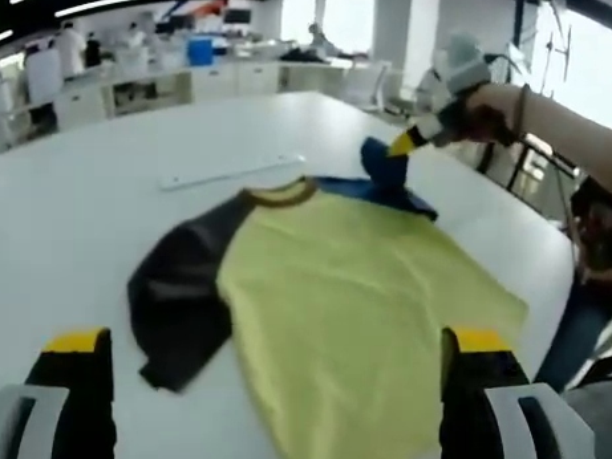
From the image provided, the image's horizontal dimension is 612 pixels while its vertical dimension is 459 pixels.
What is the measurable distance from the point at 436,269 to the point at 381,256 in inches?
3.22

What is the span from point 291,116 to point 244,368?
769 millimetres

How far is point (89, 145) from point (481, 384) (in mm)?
874

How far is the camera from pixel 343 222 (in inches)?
16.59

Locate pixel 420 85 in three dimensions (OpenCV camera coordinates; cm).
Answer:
(150.5, -178.5, 304.7)

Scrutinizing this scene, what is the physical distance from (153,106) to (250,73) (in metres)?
2.133

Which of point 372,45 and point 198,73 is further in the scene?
point 372,45

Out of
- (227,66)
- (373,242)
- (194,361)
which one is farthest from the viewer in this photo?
(227,66)

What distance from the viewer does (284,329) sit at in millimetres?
271

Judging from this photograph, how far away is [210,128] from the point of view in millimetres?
703

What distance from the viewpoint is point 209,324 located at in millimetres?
257

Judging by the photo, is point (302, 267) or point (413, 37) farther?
point (413, 37)

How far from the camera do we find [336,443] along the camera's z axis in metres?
0.185

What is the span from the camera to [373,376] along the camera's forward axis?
0.784 ft

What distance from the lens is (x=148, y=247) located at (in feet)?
1.097

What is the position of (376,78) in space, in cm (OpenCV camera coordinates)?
(69.5, -139.1, 232.3)

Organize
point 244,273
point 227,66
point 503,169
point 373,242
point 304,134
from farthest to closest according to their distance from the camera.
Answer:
point 227,66, point 503,169, point 304,134, point 373,242, point 244,273

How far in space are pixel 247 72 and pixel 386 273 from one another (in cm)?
231.6

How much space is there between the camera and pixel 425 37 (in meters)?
3.422

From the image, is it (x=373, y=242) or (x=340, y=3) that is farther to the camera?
(x=340, y=3)

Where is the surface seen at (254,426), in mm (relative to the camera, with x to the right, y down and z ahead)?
(-38, 166, 191)

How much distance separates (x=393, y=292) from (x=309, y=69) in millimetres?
3097

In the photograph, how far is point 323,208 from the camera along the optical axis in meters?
0.442
